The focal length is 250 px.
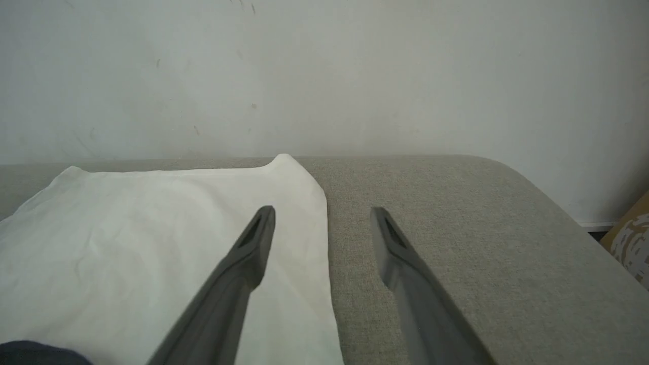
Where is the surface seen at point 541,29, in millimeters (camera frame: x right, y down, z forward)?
(358, -247, 389)

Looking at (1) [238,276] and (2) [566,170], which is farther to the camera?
(2) [566,170]

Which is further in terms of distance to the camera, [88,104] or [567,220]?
[88,104]

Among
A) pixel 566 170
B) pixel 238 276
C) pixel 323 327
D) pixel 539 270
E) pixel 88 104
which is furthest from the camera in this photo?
pixel 566 170

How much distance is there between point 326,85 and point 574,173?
0.619 meters

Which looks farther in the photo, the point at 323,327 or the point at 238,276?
the point at 323,327

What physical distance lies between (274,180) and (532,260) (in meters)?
0.288

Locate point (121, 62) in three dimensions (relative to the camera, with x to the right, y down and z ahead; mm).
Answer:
(-353, -207, 425)

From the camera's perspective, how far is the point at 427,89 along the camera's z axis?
1.488ft

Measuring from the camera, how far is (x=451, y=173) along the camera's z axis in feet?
1.180

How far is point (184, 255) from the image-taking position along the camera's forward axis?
219 millimetres

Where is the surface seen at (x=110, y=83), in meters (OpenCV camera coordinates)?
(-0.390, -0.179, 0.446)

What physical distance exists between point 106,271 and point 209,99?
0.348m

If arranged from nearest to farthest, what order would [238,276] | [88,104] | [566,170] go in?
[238,276]
[88,104]
[566,170]

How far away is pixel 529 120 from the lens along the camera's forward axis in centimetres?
48.7

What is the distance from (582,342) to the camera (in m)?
0.170

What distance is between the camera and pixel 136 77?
0.440 m

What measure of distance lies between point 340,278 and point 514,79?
19.03 inches

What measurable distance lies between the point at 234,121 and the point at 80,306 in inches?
14.85

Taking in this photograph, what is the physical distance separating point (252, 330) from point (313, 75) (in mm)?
396

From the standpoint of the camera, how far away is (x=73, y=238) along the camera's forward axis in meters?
0.235

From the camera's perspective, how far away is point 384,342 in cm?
16.8

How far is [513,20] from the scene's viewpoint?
15.08 inches
